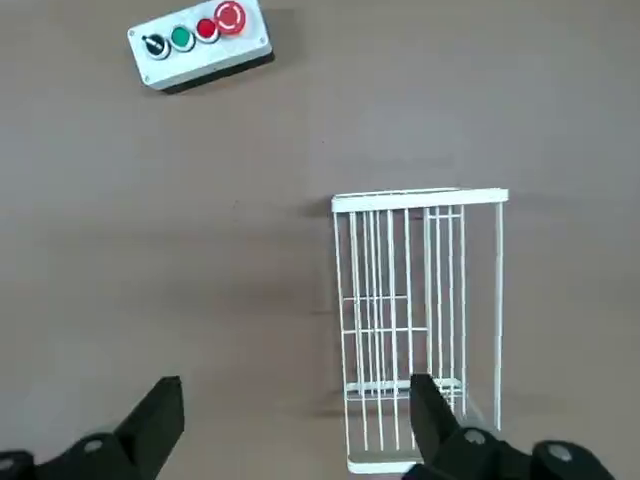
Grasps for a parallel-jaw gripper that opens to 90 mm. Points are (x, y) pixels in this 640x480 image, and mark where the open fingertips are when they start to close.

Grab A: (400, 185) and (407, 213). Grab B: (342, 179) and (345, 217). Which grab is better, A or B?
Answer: A

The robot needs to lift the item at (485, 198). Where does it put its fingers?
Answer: [[413, 183], [414, 215]]

